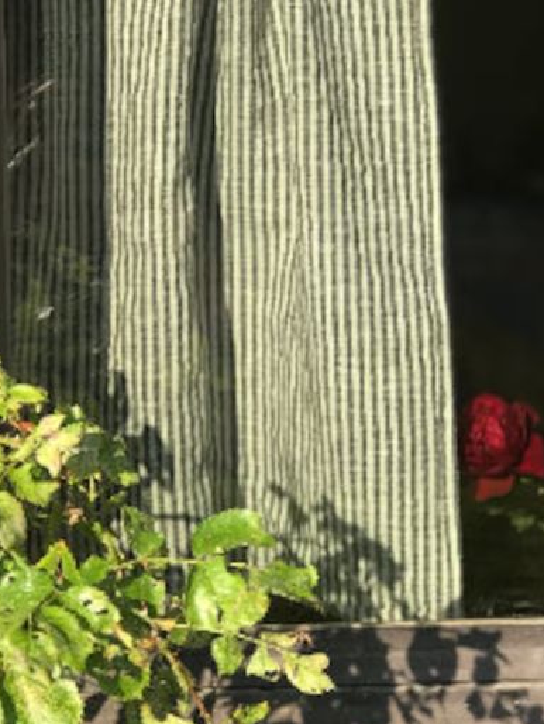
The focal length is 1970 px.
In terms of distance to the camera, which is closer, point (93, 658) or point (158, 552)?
point (93, 658)

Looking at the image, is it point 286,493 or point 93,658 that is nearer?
point 93,658

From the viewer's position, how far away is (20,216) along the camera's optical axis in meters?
2.36

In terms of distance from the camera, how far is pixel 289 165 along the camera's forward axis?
7.96 feet

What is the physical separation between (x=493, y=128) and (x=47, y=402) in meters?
4.63

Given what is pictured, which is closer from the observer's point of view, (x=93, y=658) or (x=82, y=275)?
(x=93, y=658)

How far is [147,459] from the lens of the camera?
2.38 meters

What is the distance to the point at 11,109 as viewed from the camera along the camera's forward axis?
7.74ft

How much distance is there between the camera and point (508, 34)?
648 centimetres

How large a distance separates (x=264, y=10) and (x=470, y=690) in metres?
0.86

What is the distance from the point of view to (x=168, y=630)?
1.99 metres

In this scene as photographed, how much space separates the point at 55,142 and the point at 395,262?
1.44ft

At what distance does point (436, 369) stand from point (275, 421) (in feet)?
0.69

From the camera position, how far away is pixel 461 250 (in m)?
6.63

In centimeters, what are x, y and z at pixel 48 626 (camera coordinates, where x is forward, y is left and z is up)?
(181, 21, -24)

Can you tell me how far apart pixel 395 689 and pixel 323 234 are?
56 cm

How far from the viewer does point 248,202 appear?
243 centimetres

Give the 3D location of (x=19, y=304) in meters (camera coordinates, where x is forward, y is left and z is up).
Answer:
(2.35, 0.30, 0.07)

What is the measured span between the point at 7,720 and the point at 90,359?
2.17 feet

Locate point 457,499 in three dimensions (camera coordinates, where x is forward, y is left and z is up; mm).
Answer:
(2456, -232, -172)

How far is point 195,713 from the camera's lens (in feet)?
7.39
